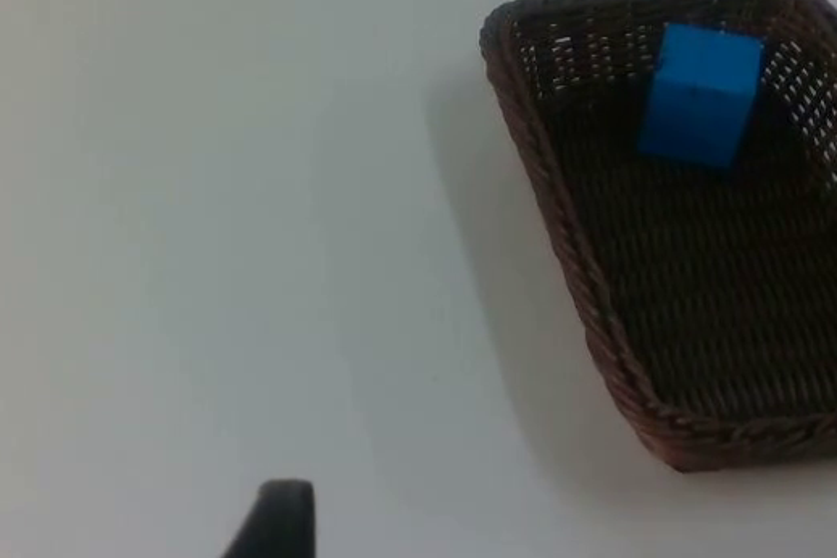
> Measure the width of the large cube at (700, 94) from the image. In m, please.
0.050
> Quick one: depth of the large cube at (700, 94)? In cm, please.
50.1
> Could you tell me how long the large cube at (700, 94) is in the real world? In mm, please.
71
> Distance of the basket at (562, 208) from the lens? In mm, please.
450
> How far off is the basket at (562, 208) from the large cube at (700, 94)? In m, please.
0.113
